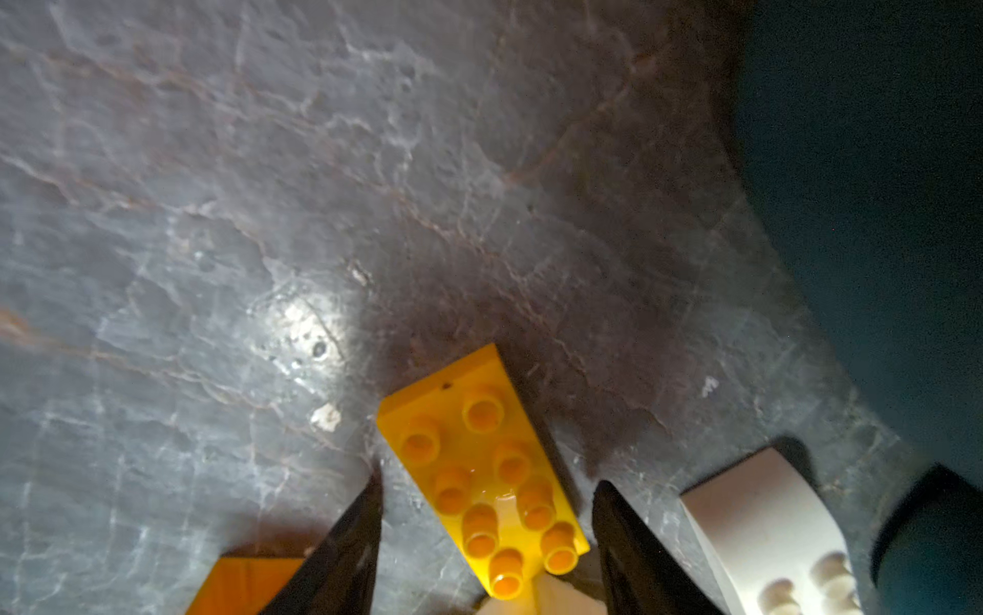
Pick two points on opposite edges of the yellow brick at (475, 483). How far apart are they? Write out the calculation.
Physical span ≈ 3.0 cm
Edge pixels: (430, 505), (543, 451)
Apparent span = √((543 − 430)² + (505 − 451)²) = 125 px
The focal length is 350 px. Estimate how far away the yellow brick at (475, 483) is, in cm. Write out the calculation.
Depth = focal length × physical span ÷ apparent span = 350 × 3.0 ÷ 125 = 8.4 cm
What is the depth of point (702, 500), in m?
0.106
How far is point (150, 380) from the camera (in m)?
0.080
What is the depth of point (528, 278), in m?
0.082
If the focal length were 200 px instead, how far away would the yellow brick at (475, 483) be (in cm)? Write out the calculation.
Depth = focal length × physical span ÷ apparent span = 200 × 3.0 ÷ 125 = 4.8 cm
